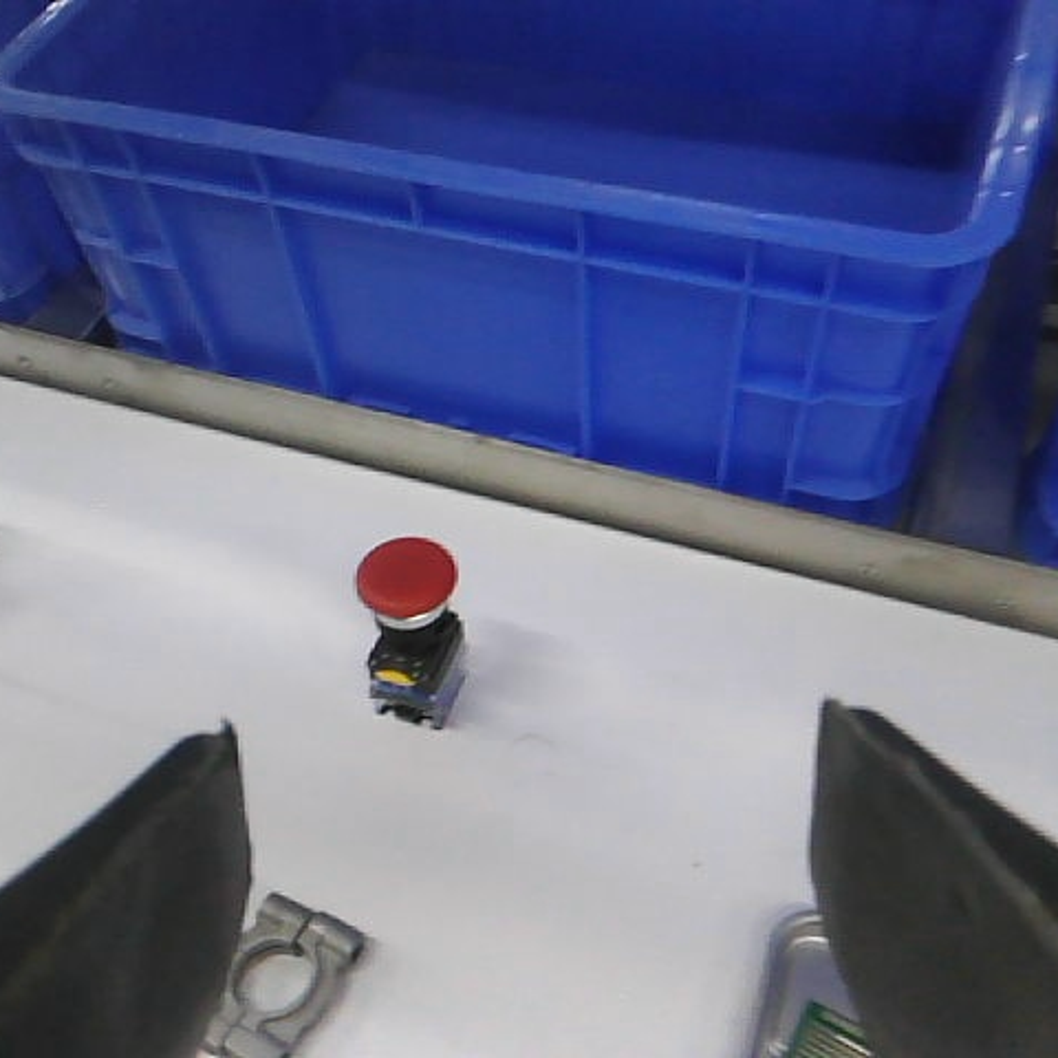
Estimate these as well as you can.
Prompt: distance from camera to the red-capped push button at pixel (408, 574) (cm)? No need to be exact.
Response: 40 centimeters

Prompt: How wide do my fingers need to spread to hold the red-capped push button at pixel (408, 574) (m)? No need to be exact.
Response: 0.04 meters

